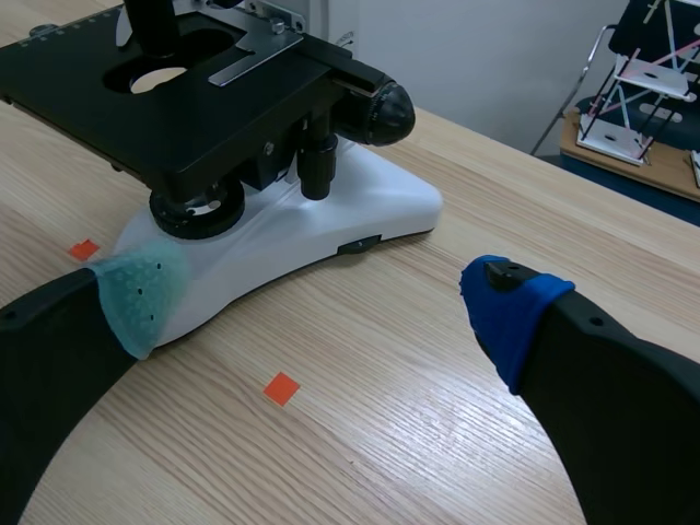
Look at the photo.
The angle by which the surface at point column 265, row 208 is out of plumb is 64°.
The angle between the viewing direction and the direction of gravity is 38°.
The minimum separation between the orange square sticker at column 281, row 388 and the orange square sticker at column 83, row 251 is 0.197 m.
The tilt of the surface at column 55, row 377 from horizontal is 79°.
